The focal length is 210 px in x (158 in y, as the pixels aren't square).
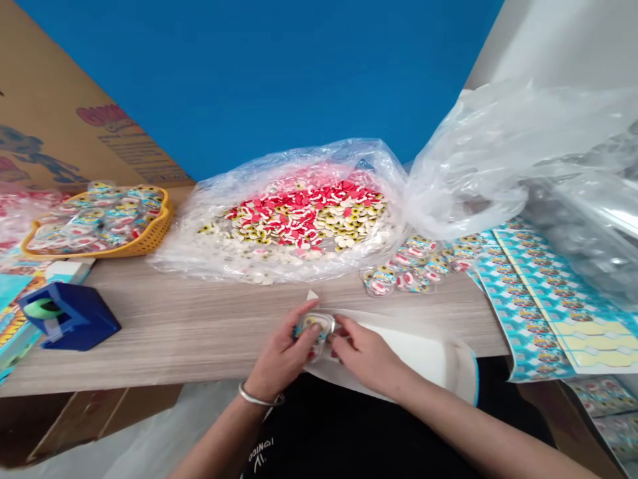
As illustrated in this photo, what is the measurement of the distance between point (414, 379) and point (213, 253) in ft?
1.48

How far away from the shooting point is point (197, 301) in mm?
436

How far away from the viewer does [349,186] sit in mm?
466

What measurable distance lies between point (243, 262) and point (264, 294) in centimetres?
10.0

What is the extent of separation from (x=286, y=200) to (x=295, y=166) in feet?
0.34

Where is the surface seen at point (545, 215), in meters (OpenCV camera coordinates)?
(0.491, -0.070, 0.400)

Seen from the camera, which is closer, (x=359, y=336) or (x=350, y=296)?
(x=359, y=336)

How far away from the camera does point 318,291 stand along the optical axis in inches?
16.28

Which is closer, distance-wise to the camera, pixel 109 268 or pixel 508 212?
pixel 508 212

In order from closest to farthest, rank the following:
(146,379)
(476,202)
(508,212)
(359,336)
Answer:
(359,336) → (146,379) → (508,212) → (476,202)

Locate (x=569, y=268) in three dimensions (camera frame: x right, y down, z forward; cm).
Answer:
(50.8, 7.8, 37.0)

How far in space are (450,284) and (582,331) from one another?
22.1 centimetres

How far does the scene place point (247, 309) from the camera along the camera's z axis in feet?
1.35

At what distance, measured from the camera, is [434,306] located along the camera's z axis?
0.37 meters

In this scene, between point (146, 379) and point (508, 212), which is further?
point (508, 212)

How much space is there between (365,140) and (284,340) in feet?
1.56

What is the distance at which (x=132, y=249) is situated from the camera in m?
0.46

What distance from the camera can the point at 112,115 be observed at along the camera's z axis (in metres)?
0.46

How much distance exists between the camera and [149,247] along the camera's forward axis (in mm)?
475

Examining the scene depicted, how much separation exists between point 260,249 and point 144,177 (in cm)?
46.8

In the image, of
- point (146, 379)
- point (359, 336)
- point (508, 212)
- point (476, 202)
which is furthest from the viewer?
point (476, 202)

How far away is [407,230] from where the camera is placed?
0.42 m

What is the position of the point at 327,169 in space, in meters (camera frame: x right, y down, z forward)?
(0.022, -0.205, 0.458)
